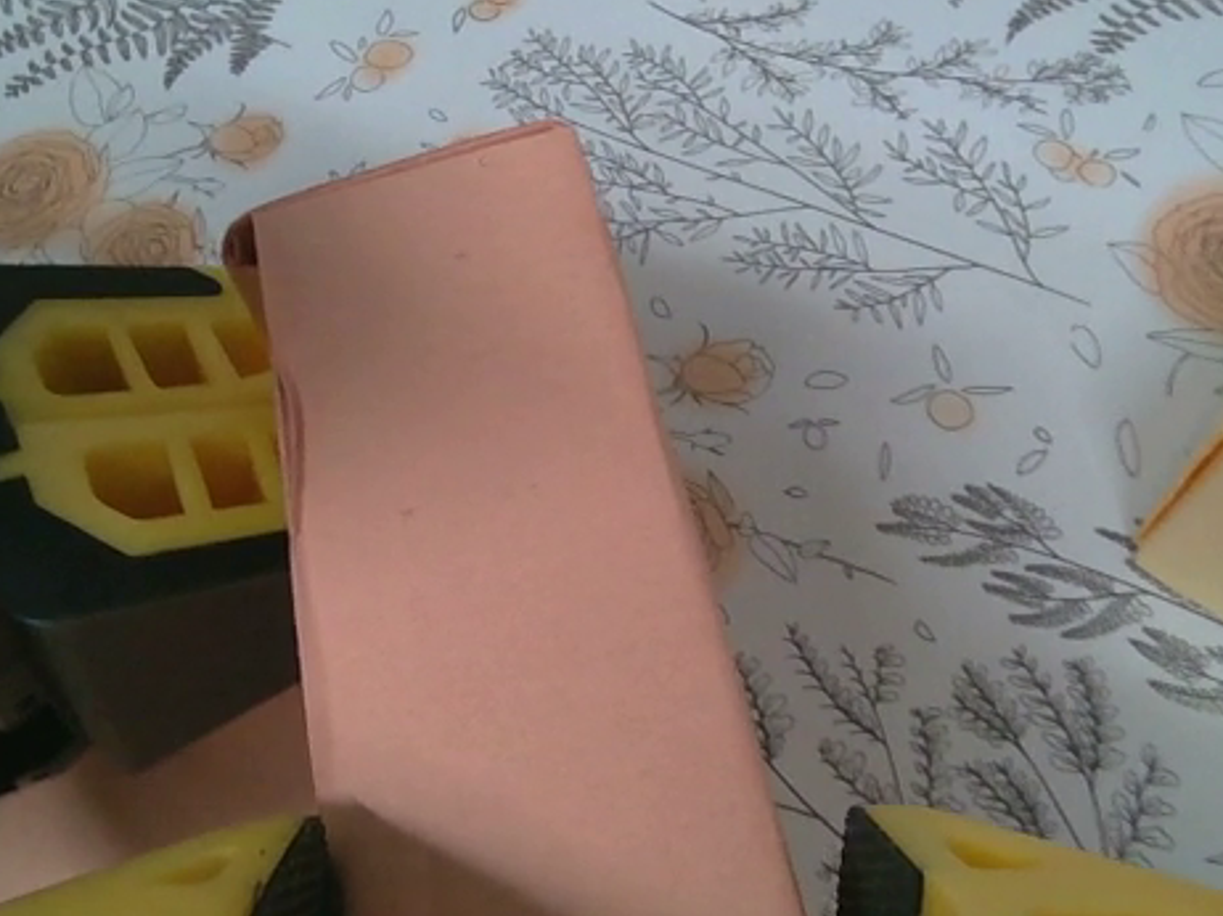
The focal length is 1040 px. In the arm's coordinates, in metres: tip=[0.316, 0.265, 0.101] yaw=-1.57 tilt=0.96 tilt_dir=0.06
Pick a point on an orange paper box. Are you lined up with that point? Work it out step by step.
Orange paper box: pixel (578, 914)
Where the gripper would land if lowered vertically: (590, 859)
Offset right in the picture ≈ 0.000 m
Offset up in the picture ≈ -0.006 m
Picture right, in the arm's axes = (cos(yaw), sin(yaw)) = (cos(-1.57), sin(-1.57)) = (0.001, -1.000)
Picture up, in the arm's axes = (-sin(yaw), cos(yaw)) = (1.000, 0.001)
Move = offset right × picture right + offset up × picture up = 0.000 × (0.001, -1.000) + (-0.006) × (1.000, 0.001) = (-0.006, 0.000) m
Goal = tip + move = (0.316, 0.265) + (-0.006, 0.000) = (0.310, 0.265) m
Distance to move = √((-0.006)² + 0.000²) = 0.006 m
Lined up (within 0.02 m)? 0.006 < 0.02, so yes
